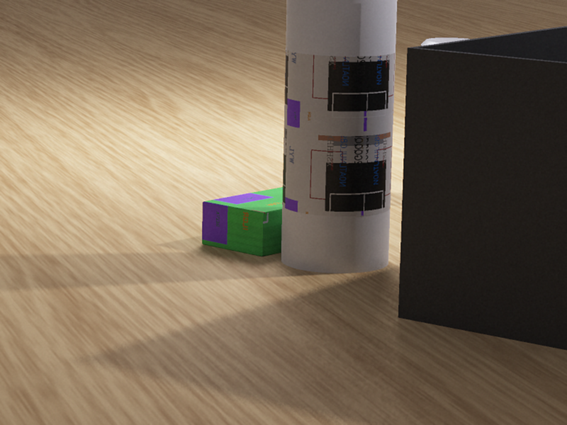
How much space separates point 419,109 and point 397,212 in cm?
37.7

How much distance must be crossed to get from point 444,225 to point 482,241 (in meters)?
0.03

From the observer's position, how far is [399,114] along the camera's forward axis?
6.966ft

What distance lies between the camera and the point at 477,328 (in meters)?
1.20

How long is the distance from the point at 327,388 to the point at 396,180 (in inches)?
26.14

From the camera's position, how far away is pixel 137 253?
140.0 centimetres

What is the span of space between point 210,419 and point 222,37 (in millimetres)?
1886

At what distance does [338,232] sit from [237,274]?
2.94 inches

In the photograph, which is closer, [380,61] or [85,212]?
[380,61]

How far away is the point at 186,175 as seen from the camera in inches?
67.79

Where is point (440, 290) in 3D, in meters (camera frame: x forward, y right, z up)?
(1.211, 0.097, -0.048)

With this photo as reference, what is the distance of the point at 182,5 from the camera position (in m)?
3.37

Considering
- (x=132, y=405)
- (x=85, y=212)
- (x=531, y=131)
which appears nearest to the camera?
(x=132, y=405)

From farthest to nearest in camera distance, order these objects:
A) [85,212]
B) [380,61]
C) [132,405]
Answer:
[85,212] > [380,61] > [132,405]

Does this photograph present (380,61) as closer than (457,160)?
No

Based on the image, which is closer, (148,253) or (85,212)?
(148,253)

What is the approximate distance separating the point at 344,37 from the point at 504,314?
0.798 ft

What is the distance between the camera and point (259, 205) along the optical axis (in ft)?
4.66

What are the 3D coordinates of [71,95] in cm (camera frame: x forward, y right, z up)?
(221.7, -24.0, 13.2)

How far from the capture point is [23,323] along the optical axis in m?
1.20

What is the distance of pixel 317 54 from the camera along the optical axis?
1327mm

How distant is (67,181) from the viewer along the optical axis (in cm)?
167.8

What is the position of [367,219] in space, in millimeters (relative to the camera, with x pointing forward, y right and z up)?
(1352, 58, -5)
